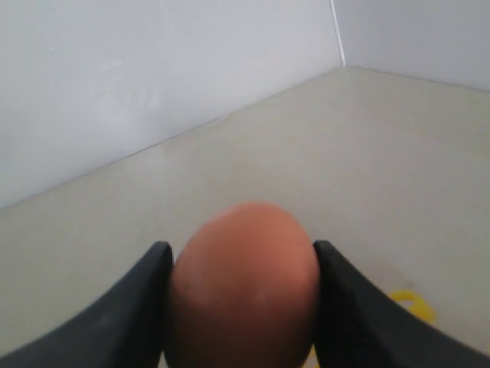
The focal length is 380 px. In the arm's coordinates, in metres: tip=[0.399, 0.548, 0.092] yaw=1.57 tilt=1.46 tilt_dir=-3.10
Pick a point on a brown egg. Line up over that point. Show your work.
Brown egg: pixel (243, 289)
Spot straight below the gripper: (241, 267)
Error right in the image ≈ 0.005 m
Error up in the image ≈ -0.026 m
Image right, in the arm's axes = (cos(yaw), sin(yaw)) = (cos(1.57), sin(1.57)) = (0.001, 1.000)
Image up, in the arm's axes = (-sin(yaw), cos(yaw)) = (-1.000, 0.001)
Move = error right × image right + error up × image up = 0.005 × (0.001, 1.000) + (-0.026) × (-1.000, 0.001) = (0.026, 0.005) m
Target = tip + move = (0.399, 0.548) + (0.026, 0.005) = (0.425, 0.553) m
Distance to move = √(0.026² + 0.005²) = 0.026 m
Lined up before moving (within 0.02 m)? 0.026 ≥ 0.02, so no
